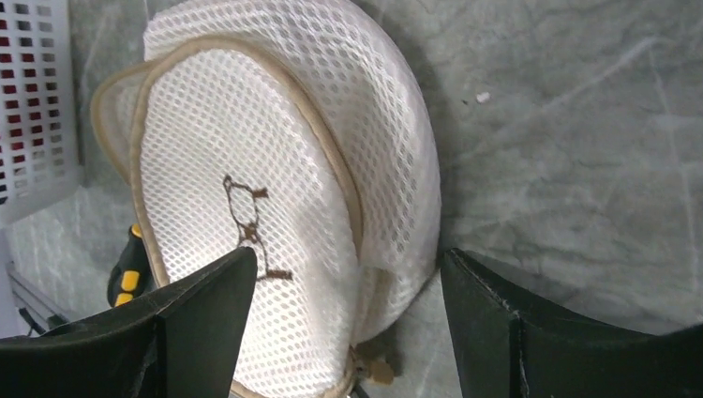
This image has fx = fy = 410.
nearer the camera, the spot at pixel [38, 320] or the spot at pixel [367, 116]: spot at pixel [367, 116]
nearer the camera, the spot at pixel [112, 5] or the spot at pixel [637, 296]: spot at pixel [637, 296]
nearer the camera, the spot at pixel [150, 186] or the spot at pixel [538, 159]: spot at pixel [538, 159]
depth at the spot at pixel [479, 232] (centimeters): 14.3
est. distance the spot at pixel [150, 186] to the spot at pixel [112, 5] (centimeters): 14.1
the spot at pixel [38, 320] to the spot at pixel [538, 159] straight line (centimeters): 64.3
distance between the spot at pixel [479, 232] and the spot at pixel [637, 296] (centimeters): 5.0
